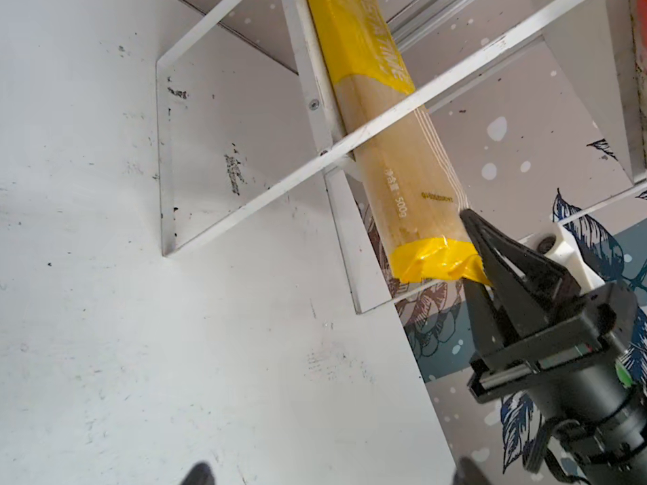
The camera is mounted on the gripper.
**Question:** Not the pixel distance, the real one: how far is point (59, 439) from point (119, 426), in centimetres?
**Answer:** 3.5 centimetres.

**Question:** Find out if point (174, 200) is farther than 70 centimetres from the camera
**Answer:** No.

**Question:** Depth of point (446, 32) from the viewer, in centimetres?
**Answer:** 73.5 centimetres.

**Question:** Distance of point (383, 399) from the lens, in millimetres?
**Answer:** 544 millimetres.

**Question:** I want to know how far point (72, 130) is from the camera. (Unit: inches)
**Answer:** 13.1 inches.

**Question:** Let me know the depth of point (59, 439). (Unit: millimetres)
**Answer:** 249 millimetres.

